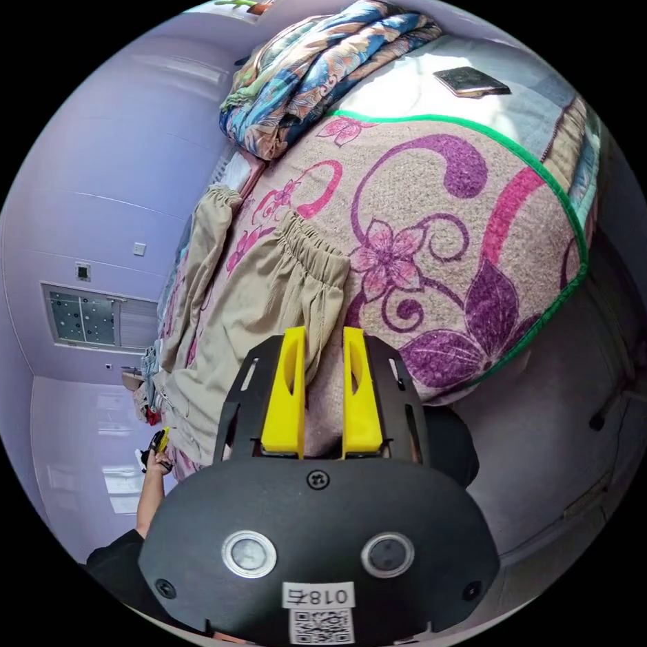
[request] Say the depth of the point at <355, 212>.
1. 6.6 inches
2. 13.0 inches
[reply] 1
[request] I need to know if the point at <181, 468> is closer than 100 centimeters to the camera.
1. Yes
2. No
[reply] 1
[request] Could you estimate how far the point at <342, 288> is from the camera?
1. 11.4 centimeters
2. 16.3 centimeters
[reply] 2
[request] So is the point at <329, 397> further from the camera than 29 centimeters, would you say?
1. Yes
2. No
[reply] 2
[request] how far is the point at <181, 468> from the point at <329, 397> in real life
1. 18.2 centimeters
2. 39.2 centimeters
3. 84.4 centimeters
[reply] 3
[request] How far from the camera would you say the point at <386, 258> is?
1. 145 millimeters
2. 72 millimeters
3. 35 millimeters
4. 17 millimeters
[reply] 1
